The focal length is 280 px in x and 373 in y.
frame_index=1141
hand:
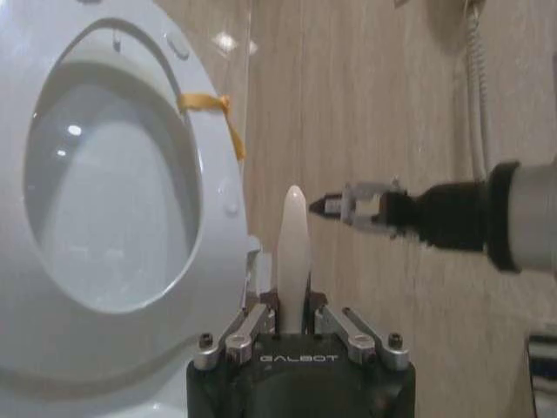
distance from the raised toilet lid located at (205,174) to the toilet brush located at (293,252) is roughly 30.4 cm
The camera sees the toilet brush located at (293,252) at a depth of 16.8 cm.
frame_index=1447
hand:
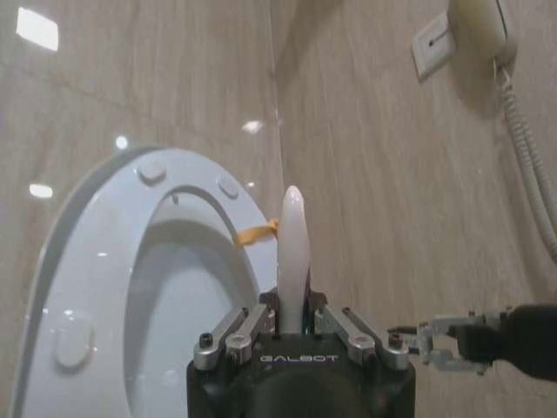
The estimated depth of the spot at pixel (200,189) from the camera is 48.6 cm.
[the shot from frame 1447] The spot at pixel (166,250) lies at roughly 49.1 cm from the camera.
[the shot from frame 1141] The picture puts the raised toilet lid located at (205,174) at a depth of 43.8 cm.
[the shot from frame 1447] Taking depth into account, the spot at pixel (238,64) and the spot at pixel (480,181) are 85.2 cm apart.
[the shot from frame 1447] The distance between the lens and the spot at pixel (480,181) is 56.0 cm.
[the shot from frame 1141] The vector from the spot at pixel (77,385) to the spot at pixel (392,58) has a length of 73.7 cm.
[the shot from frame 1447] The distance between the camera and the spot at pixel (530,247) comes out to 48.5 cm.
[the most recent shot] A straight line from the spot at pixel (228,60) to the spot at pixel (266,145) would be 27.5 cm long.
